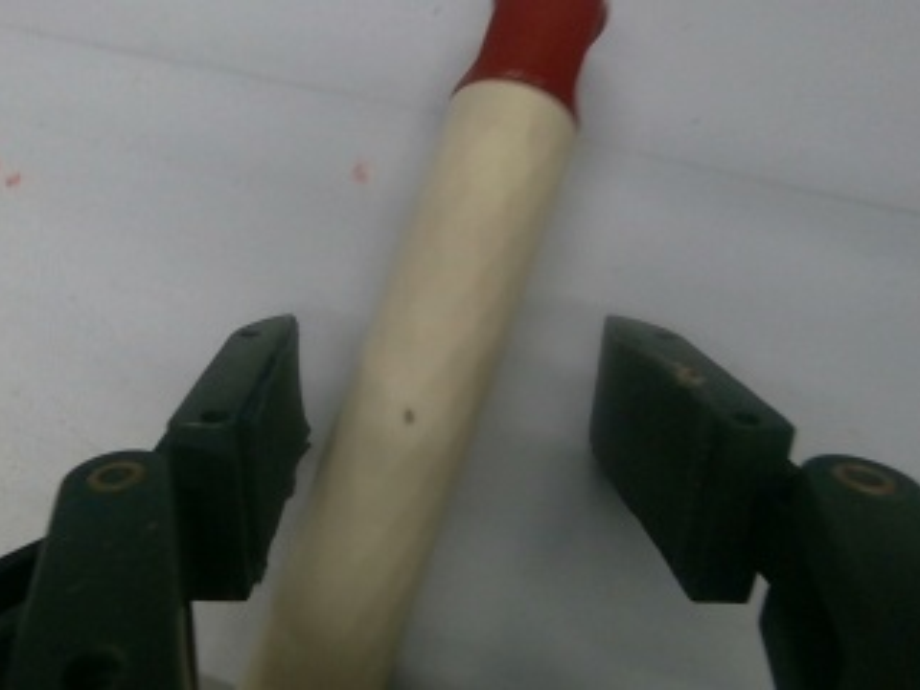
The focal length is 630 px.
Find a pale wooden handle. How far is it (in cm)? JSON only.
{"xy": [352, 576], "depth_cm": 9.7}
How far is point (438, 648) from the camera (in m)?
0.106
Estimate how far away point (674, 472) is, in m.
0.075
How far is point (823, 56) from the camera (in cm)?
13.2
